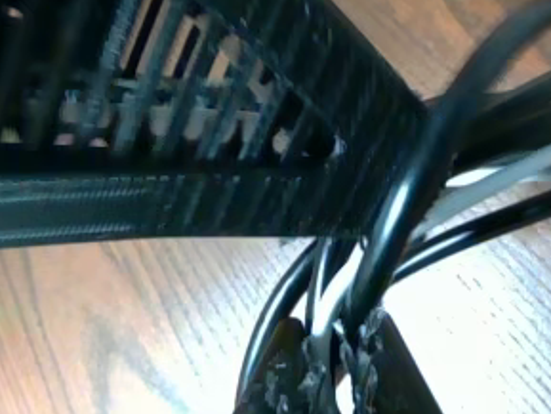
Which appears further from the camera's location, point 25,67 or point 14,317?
point 14,317

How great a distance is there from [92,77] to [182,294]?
0.764 ft

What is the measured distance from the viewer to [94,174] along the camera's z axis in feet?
0.23

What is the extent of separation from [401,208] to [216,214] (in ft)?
0.07

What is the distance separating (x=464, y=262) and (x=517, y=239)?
2.0 centimetres

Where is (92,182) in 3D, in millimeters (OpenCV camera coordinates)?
(-20, -3, 69)

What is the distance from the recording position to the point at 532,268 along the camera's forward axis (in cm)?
20.0

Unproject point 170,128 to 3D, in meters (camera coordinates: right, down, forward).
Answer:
(-0.012, -0.009, 0.072)

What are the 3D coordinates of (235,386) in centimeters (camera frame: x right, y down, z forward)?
(-1.6, 7.6, 27.3)

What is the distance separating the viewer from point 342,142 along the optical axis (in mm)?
74

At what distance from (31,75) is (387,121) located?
40mm

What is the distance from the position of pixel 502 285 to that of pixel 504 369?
0.03 meters

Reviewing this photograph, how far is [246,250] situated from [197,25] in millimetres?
209

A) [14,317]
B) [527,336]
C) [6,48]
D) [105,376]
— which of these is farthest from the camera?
[14,317]

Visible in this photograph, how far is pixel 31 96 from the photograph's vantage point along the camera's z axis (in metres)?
0.07

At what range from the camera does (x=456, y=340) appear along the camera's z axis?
215 mm

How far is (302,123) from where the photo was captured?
0.07 metres

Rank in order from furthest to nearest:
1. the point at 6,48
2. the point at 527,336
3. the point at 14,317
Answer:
1. the point at 14,317
2. the point at 527,336
3. the point at 6,48

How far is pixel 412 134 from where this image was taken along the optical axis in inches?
2.99

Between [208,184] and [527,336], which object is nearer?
[208,184]

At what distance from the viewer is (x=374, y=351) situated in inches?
3.11

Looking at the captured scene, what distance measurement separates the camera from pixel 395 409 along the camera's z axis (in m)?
0.07
